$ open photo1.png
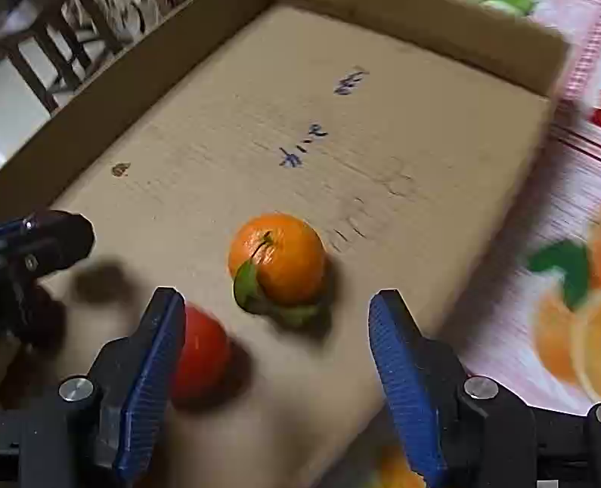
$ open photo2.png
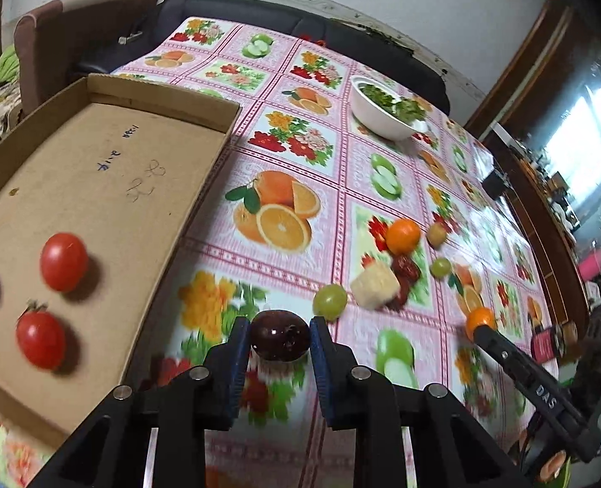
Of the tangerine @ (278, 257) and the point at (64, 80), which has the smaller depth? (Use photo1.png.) the tangerine @ (278, 257)
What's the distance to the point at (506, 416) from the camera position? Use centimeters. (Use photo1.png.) about 7 centimeters
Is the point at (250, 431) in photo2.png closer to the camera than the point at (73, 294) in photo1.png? yes
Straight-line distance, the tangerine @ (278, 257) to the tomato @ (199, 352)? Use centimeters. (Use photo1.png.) about 4 centimeters
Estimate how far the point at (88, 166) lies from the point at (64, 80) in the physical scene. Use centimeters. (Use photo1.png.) about 151 centimeters
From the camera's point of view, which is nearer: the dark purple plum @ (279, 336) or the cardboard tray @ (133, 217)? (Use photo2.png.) the dark purple plum
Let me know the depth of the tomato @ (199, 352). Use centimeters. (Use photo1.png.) about 15 centimeters
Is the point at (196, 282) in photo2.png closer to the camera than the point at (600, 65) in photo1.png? yes
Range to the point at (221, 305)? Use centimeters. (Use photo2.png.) about 15 centimeters
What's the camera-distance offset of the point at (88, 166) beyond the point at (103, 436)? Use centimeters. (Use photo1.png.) about 17 centimeters
